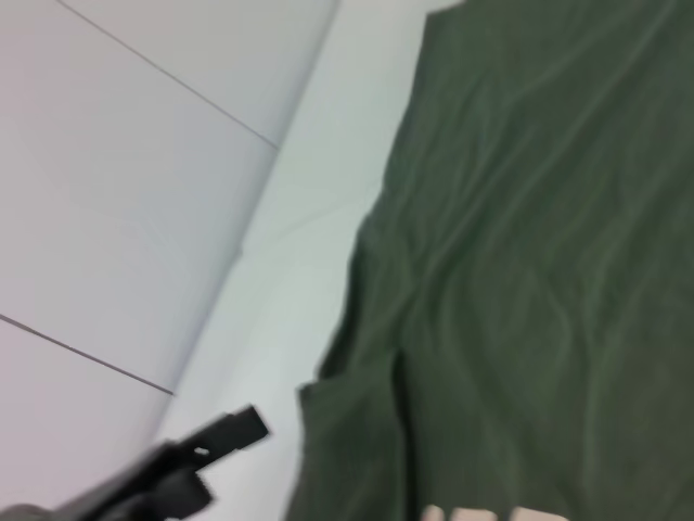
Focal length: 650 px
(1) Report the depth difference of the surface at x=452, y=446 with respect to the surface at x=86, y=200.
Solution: Just about -49 centimetres.
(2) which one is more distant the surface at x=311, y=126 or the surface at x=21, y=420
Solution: Farther: the surface at x=311, y=126
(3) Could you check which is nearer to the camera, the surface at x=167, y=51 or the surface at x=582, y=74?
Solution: The surface at x=582, y=74, by the look of it.
